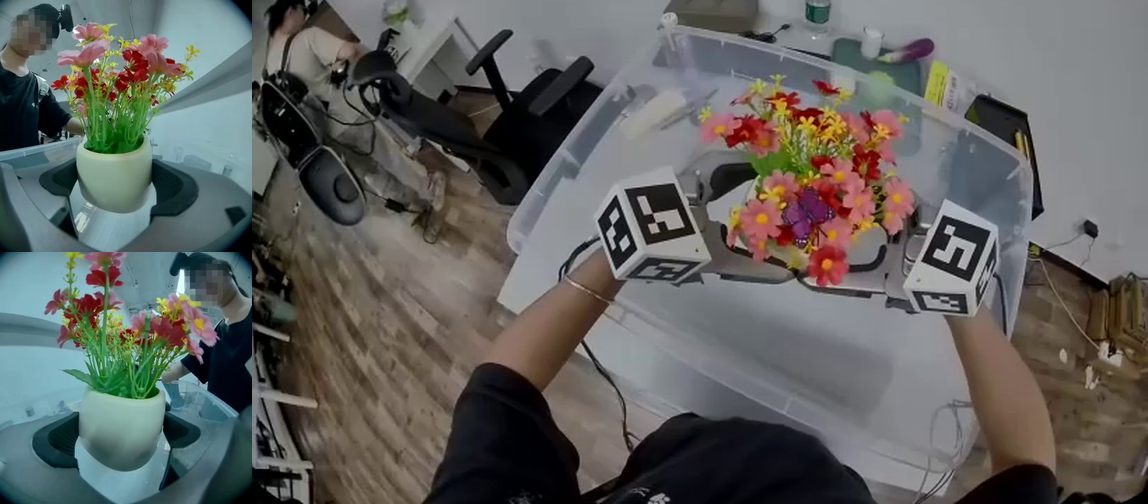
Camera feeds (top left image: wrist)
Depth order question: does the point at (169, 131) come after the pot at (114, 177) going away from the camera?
Yes.

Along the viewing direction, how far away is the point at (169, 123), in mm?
Around 1264 mm.

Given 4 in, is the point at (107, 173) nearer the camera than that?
Yes.

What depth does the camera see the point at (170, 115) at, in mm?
Around 1234 mm.

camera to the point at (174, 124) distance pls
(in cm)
Around 109.6 cm.

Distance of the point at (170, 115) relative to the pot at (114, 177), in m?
Around 1.437 m.

